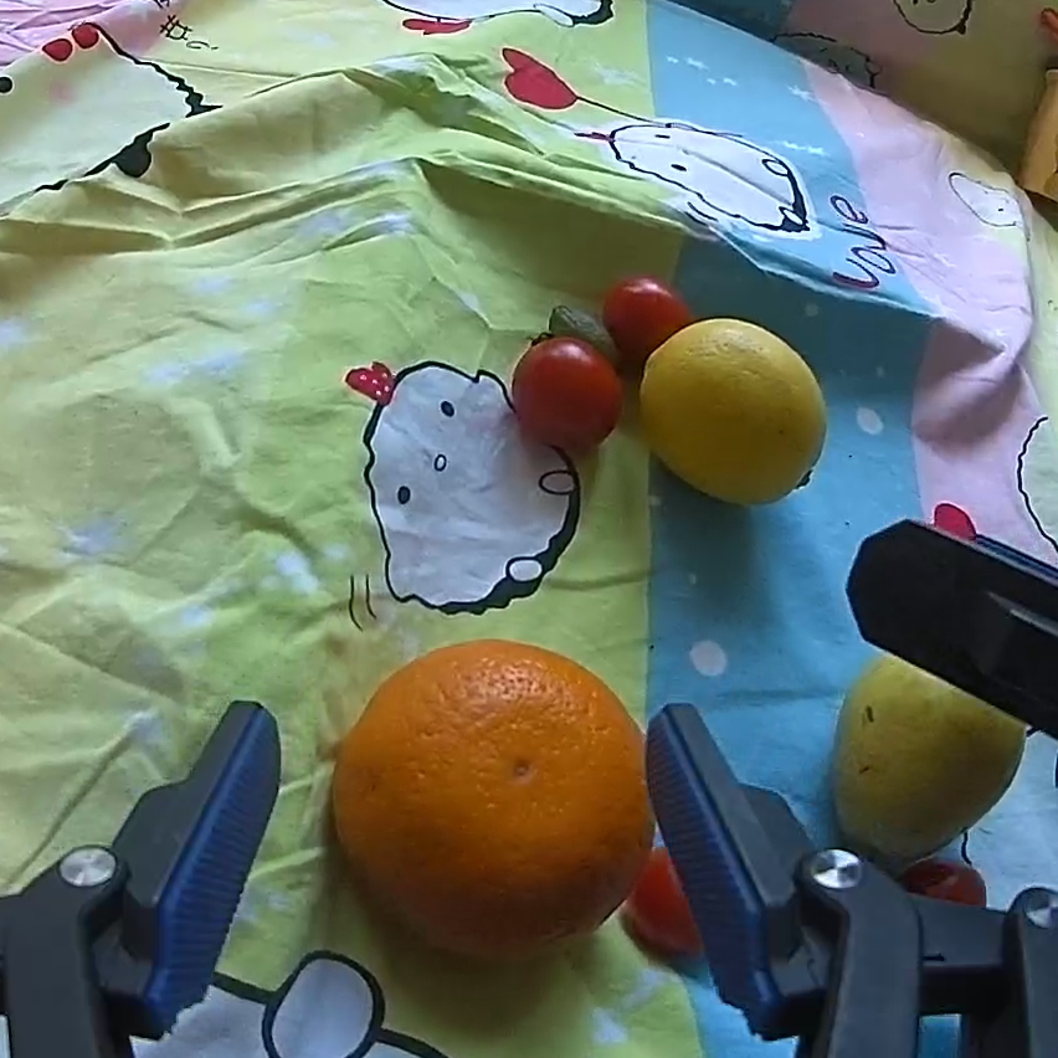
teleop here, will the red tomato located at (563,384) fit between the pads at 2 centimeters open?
no
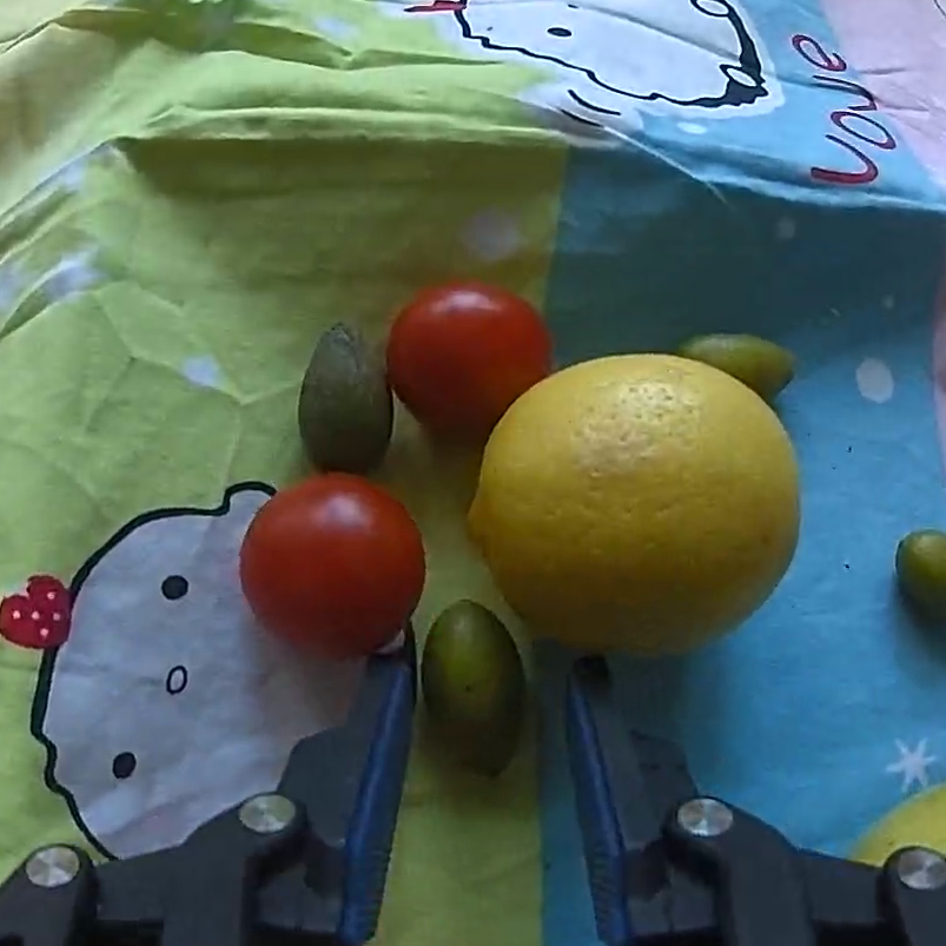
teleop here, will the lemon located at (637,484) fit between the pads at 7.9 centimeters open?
yes
